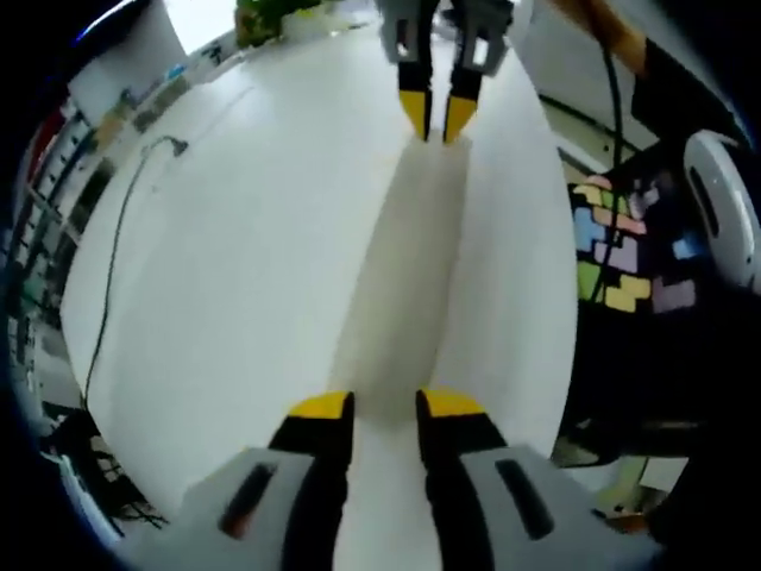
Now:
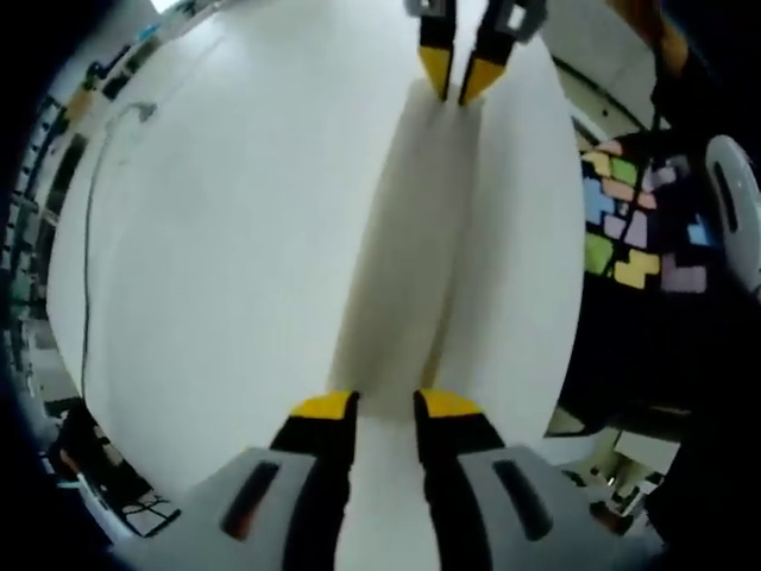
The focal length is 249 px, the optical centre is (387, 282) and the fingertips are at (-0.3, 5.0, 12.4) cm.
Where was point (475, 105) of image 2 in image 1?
[461, 147]
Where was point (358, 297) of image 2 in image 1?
[357, 311]
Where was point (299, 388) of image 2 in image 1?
[298, 393]
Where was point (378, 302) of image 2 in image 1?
[376, 313]
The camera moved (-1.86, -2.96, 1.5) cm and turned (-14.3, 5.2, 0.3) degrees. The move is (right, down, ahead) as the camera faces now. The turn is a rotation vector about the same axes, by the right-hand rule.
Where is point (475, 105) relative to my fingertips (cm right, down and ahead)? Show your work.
In image 1: (461, 147)
Lens distortion: too large to triangulate
Depth ≈ 16.4 cm
Right of the camera ≈ 7.5 cm
Down from the camera ≈ -15.2 cm
Offset = (right, down, depth) - fingertips = (7.5, -15.2, 16.4) - (-0.3, 5.0, 12.4) = (7.8, -20.2, 4.0) cm
If I closed now, would that point be between the fingertips? no
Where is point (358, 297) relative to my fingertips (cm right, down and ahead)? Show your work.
In image 1: (357, 311)
Lens distortion: small
Without the rotation = (357, 311) rotated by (14.3, -5.2, -0.3) degrees = (334, 249)
Parallax in y = 249 - 297 = -48 px
Pixels from centre = 249 - 282 = -33 px
Depth = (focal length * move down - pixels from centre * move ahead) / parallax = (249 * (-2.96) - (-33) * 1.5) / (-48) = (-737.04 - (-49.5)) / (-48) = -687.54 / (-48) = 14.3 cm
Right of the camera = (x - centre x) * depth / focal length = (358 - 387) * 14.3 / 249 = -1.7 cm
Down from the camera = (y - centre y) * depth / focal length = (297 - 282) * 14.3 / 249 = 0.9 cm
Offset = (right, down, depth) - fingertips = (-1.7, 0.9, 14.3) - (-0.3, 5.0, 12.4) = (-1.4, -4.1, 1.9) cm
If I closed now, would that point be between the fingertips? no
